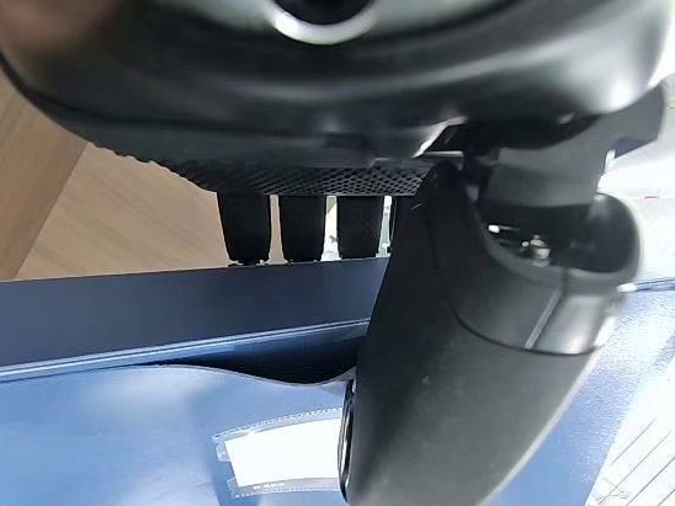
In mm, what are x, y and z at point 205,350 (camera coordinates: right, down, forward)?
(-37, 28, 106)

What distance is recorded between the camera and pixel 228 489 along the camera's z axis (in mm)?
144

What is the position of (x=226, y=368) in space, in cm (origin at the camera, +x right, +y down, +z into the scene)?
(-3.3, 3.4, 11.2)

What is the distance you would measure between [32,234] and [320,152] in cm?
67.0

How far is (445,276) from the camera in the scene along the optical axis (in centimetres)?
6.0

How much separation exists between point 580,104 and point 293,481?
148 millimetres

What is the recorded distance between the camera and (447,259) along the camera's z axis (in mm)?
60

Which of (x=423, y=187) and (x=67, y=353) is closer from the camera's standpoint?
(x=423, y=187)

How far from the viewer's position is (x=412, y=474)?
0.078m

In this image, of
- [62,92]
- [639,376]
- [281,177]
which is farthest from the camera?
[639,376]

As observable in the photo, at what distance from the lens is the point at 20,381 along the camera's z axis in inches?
4.17

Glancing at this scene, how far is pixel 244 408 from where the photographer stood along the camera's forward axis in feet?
0.389

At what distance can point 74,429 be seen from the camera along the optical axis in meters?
0.120

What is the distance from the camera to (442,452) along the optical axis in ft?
0.237

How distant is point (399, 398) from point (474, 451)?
0.054 ft

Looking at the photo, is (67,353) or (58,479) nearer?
(67,353)

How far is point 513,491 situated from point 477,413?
0.409 feet

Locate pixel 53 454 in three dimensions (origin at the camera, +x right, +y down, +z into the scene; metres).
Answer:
(-0.095, 0.068, 0.127)

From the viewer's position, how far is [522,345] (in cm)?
5.7

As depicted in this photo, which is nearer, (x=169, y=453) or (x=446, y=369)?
(x=446, y=369)

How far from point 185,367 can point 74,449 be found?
60mm

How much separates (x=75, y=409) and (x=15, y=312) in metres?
0.034

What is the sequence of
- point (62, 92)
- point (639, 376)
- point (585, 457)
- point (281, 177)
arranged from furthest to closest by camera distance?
point (585, 457) → point (639, 376) → point (281, 177) → point (62, 92)
